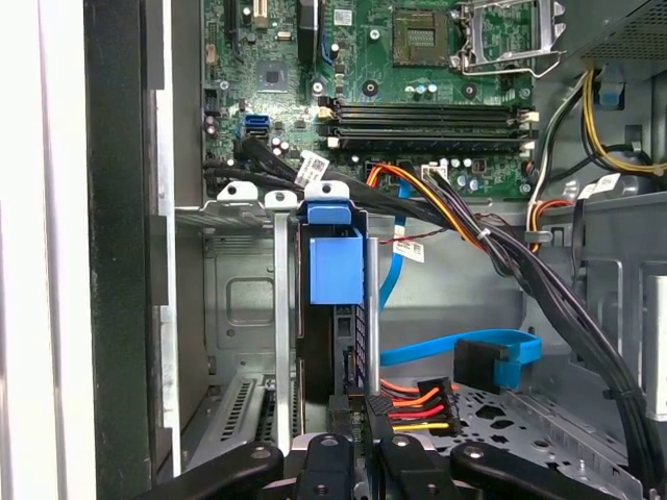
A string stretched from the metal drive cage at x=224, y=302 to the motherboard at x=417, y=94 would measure 0.212m.
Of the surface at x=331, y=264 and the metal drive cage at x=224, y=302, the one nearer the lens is the surface at x=331, y=264.
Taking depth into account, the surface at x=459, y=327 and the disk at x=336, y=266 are 0.205m apart.
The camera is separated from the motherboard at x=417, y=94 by 0.306m.
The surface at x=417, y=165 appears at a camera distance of 0.300m.
